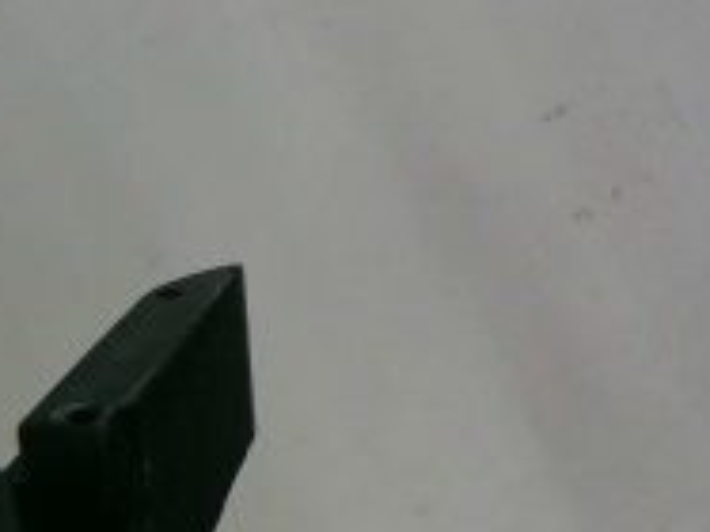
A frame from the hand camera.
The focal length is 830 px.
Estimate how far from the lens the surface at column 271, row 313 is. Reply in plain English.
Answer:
The depth of the surface at column 271, row 313 is 22.1 cm.
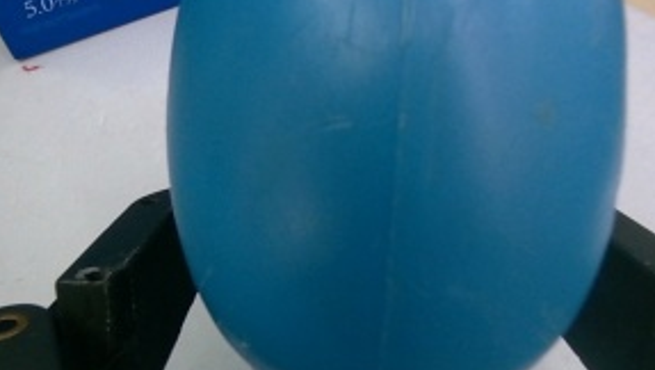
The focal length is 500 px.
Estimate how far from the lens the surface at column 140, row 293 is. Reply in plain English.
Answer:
The depth of the surface at column 140, row 293 is 7.1 cm.
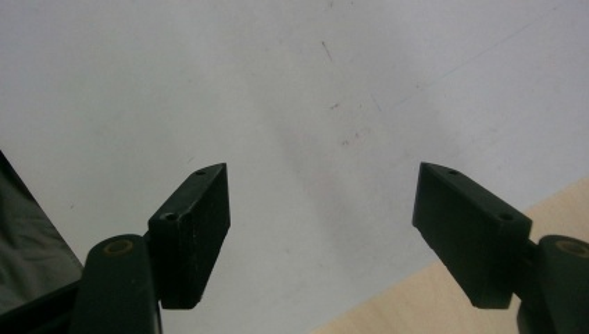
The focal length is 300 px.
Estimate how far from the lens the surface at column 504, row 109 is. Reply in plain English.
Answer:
The depth of the surface at column 504, row 109 is 22.1 cm.
